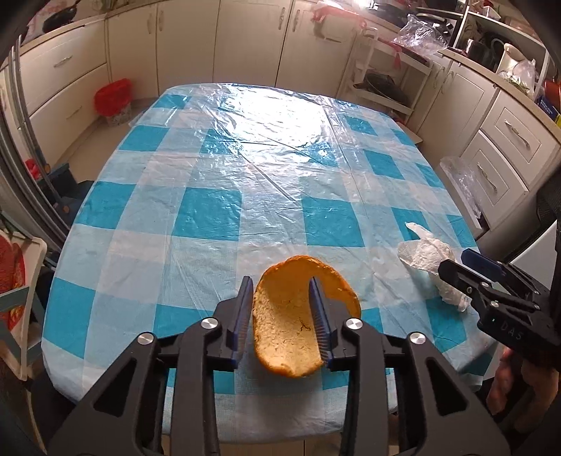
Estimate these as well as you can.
Ranking the blue-checked table at x=210, y=211 and the orange peel at x=291, y=330 by depth, the farther comes out as the blue-checked table.
Measured in 3D, the distance from the blue-checked table at x=210, y=211 to the tissue at x=427, y=260 is 20 centimetres.
The depth of the point at x=162, y=108 is 27 centimetres.
Of the tissue at x=427, y=260 and the point at x=104, y=237, the one nearer the lens is the point at x=104, y=237.
The segment joining the point at x=162, y=108 and the orange peel at x=291, y=330 has a length of 35 centimetres.
Straight-line distance, the point at x=104, y=237 to the point at x=150, y=169: 9 centimetres.
